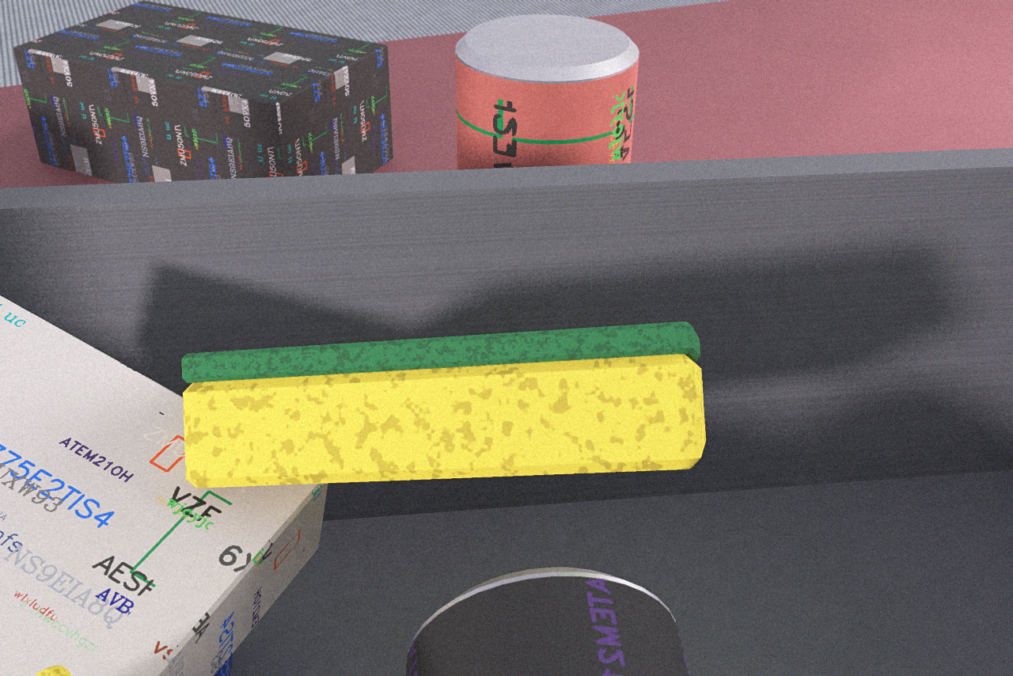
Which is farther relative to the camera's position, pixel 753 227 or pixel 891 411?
pixel 891 411

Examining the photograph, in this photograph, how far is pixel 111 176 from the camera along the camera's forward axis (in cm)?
56.9

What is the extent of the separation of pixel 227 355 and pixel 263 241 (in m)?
0.08

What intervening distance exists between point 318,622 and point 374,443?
12.7cm

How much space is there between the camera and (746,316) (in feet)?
1.08

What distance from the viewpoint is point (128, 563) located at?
21.0 cm

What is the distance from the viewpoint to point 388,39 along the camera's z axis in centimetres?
357.2

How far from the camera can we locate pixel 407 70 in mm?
720

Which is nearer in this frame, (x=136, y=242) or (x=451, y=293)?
(x=136, y=242)

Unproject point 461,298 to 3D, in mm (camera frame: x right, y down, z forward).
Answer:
(-13, -12, 314)

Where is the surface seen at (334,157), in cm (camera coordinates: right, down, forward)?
(-8.7, -9.1, 54.8)

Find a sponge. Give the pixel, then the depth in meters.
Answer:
(446, 408), 0.209 meters

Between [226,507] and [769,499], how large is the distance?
205 mm

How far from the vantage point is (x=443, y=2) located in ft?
12.87

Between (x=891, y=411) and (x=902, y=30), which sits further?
(x=902, y=30)

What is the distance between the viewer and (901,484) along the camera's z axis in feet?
1.22

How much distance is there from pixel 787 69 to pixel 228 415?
60.2 cm

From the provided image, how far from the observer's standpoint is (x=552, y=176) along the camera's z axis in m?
0.30
